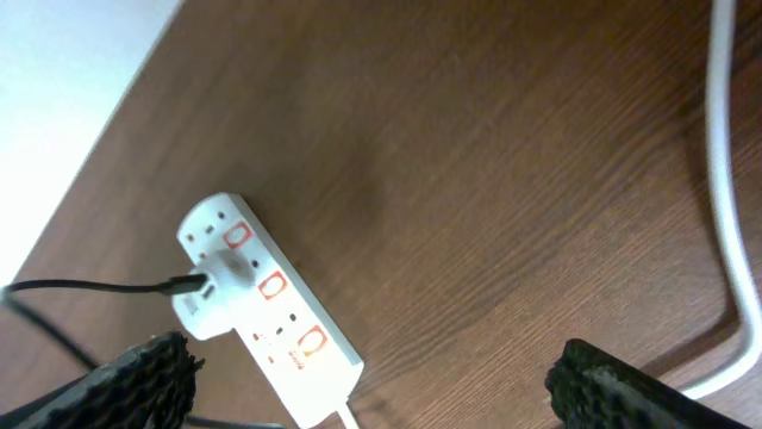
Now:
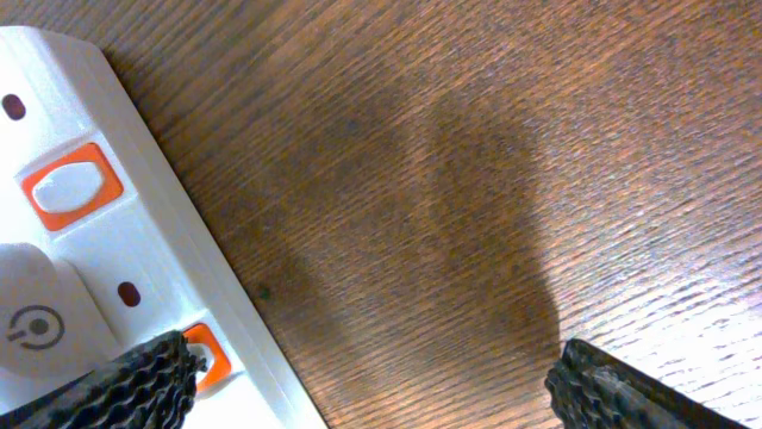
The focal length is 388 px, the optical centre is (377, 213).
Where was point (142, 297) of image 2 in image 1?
[259, 264]
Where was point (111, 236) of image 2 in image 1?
[249, 247]
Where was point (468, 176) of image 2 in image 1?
[352, 208]
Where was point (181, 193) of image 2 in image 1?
[268, 235]
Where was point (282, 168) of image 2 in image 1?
[299, 220]
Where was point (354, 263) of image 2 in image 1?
[325, 246]
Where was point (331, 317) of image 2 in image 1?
[321, 267]
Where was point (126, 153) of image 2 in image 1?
[252, 223]
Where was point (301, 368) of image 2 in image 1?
[314, 290]
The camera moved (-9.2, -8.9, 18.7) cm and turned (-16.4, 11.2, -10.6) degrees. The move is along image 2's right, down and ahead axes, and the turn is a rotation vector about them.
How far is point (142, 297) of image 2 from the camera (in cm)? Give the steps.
In image 1: (259, 264)
Lens distortion: small
Corrected for the turn = (259, 264) rotated by (16.4, -11.2, 10.6) degrees = (170, 119)
Disparity in y = 119 − 297 = -178 px
Pixels from centre = 119 − 213 = -94 px
Depth = (focal length × move down − pixels from centre × move ahead) ÷ disparity = (388 × (-8.9) − (-94) × 18.7) ÷ (-178) = (-3453.2 − (-1757.8)) ÷ (-178) = -1695.4 ÷ (-178) = 9.5 cm
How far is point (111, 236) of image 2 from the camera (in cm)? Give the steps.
In image 1: (249, 247)
Lens distortion: small
Corrected for the turn = (249, 247) rotated by (16.4, -11.2, 10.6) degrees = (159, 98)
Disparity in y = 98 − 236 = -138 px
Pixels from centre = 98 − 213 = -115 px
Depth = (focal length × move down − pixels from centre × move ahead) ÷ disparity = (388 × (-8.9) − (-115) × 18.7) ÷ (-138) = (-3453.2 − (-2150.5)) ÷ (-138) = -1302.7 ÷ (-138) = 9.4 cm
